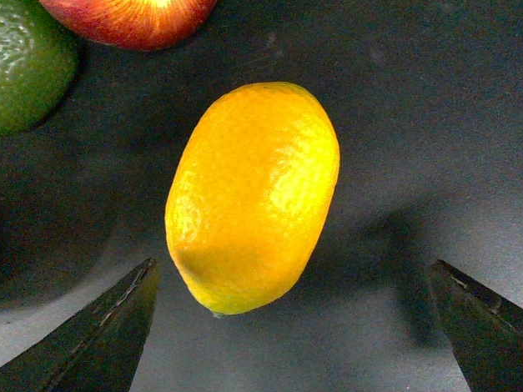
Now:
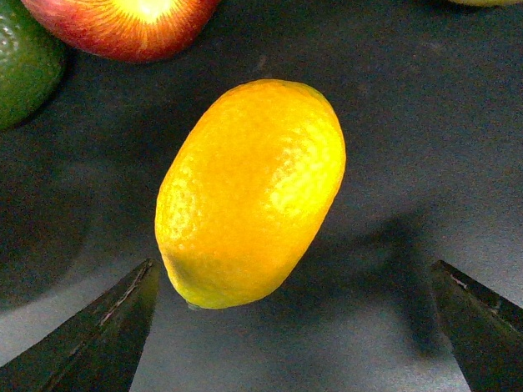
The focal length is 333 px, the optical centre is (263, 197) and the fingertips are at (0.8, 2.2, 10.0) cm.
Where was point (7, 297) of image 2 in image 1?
[40, 291]
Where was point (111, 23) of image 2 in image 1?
[124, 9]
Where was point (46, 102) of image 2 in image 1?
[62, 99]
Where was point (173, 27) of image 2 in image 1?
[183, 10]
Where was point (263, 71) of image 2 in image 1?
[272, 49]
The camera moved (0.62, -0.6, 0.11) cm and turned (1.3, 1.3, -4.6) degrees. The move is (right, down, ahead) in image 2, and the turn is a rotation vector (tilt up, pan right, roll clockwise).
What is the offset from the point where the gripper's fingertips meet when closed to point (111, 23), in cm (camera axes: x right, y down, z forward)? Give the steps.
In image 1: (124, 9)
Lens distortion: small
With the camera's turn undone = (124, 9) rotated by (-1.3, -1.3, 4.6) degrees = (132, 6)
Parallax in x = 132 - 111 = 21 px
Pixels from centre = 132 - 263 = -131 px
Depth = (focal length * move right - pixels from centre * move ahead) / parallax = (333 * 0.62 - (-131) * 0.11) / 21 = (206.46 - (-14.41)) / 21 = 220.87 / 21 = 10.5 cm
Right of the camera = (x - centre x) * depth / focal length = (111 - 263) * 10.5 / 333 = -4.8 cm
Down from the camera = (y - centre y) * depth / focal length = (23 - 197) * 10.5 / 333 = -5.5 cm
Offset = (right, down, depth) - fingertips = (-4.8, -5.5, 10.5) - (0.8, 2.2, 10.0) = (-5.6, -7.7, 0.5) cm
Between the fingers? no
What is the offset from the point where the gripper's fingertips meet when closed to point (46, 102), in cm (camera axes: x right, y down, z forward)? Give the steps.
In image 1: (62, 99)
Lens distortion: small
With the camera's turn undone = (62, 99) rotated by (-1.3, -1.3, 4.6) degrees = (61, 90)
Parallax in x = 61 - 46 = 15 px
Pixels from centre = 61 - 263 = -202 px
Depth = (focal length * move right - pixels from centre * move ahead) / parallax = (333 * 0.62 - (-202) * 0.11) / 15 = (206.46 - (-22.22)) / 15 = 228.68 / 15 = 15.2 cm
Right of the camera ≈ -10.1 cm
Down from the camera ≈ -4.4 cm
Offset = (right, down, depth) - fingertips = (-10.1, -4.4, 15.2) - (0.8, 2.2, 10.0) = (-10.9, -6.6, 5.2) cm
Between the fingers? no
